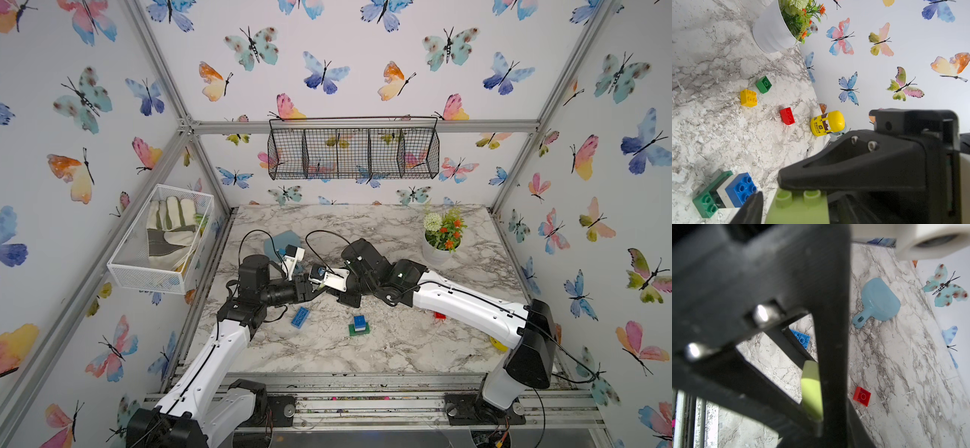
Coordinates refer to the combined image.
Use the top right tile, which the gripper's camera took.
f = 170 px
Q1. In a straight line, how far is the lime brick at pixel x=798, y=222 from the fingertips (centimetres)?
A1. 2.3 centimetres from the fingertips.

